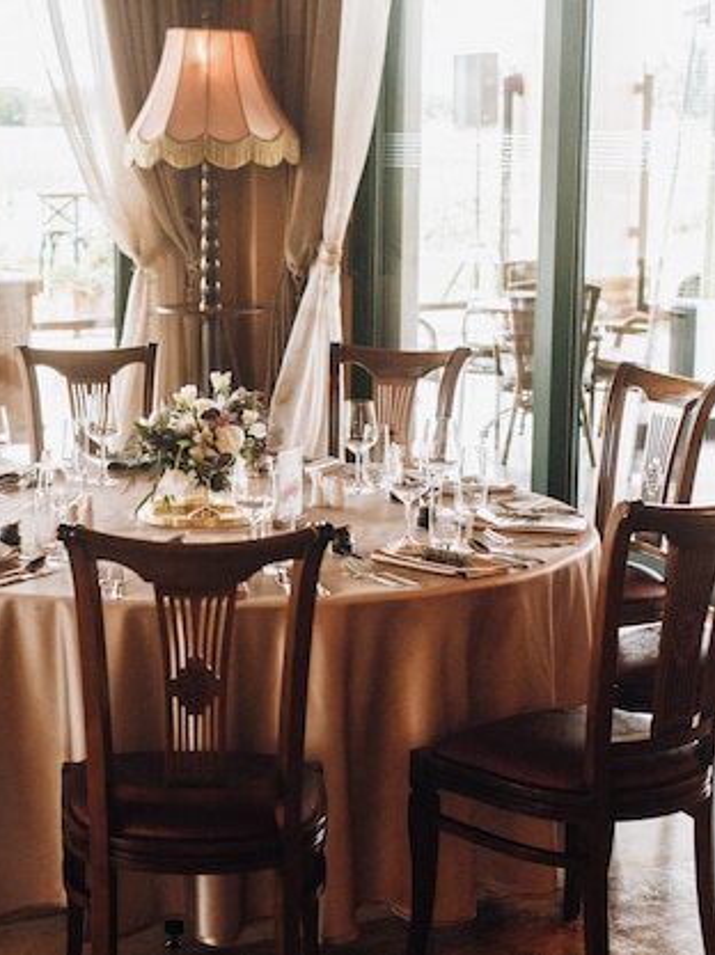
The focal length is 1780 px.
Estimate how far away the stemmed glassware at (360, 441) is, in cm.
415.2
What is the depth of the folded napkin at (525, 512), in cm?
399.3
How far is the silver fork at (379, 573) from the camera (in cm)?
344.5
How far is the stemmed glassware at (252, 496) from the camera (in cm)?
382.1
